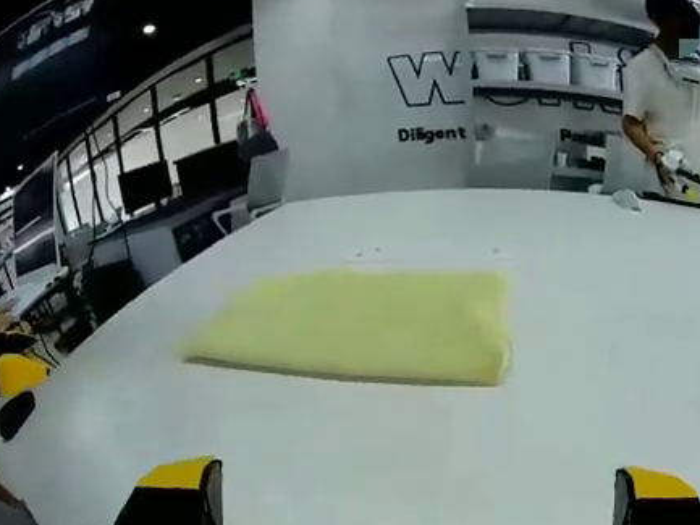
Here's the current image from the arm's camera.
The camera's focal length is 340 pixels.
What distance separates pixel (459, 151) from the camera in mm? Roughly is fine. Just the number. 2487
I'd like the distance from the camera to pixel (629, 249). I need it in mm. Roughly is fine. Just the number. 456
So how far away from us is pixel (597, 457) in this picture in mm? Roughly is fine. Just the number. 155
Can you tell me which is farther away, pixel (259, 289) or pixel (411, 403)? pixel (259, 289)
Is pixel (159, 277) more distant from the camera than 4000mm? nope
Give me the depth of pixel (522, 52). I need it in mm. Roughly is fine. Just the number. 1652
